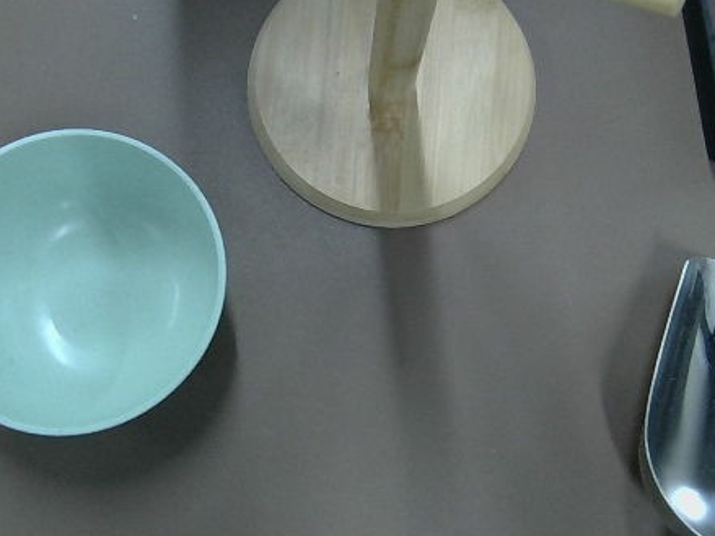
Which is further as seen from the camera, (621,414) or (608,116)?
(608,116)

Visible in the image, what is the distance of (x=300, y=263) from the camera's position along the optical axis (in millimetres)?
383

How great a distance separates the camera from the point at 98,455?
0.358 metres

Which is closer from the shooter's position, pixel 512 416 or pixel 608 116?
pixel 512 416

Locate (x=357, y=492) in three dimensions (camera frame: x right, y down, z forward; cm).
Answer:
(0.0, 10.9, 35.9)

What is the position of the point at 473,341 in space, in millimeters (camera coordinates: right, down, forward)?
(58, 37, 378)

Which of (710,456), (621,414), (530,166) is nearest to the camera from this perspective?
(710,456)

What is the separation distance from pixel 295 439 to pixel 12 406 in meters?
0.130

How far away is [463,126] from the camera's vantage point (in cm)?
39.3

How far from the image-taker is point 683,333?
363 millimetres

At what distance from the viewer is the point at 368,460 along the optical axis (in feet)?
1.191

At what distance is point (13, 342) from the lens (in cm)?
35.0

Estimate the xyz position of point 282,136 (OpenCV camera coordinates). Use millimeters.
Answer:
(-38, -67, 387)

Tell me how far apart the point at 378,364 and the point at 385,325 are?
20 mm

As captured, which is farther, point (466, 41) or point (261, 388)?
point (466, 41)

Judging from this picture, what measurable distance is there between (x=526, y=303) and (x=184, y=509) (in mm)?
197

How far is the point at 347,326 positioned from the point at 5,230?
16.9 centimetres

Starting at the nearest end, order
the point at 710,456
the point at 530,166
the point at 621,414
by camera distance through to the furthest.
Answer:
the point at 710,456, the point at 621,414, the point at 530,166

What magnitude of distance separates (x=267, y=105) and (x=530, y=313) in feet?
0.560

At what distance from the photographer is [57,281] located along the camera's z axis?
1.201ft

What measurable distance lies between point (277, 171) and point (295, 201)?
0.018 metres

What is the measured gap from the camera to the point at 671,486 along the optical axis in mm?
337

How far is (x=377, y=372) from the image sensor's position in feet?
1.222
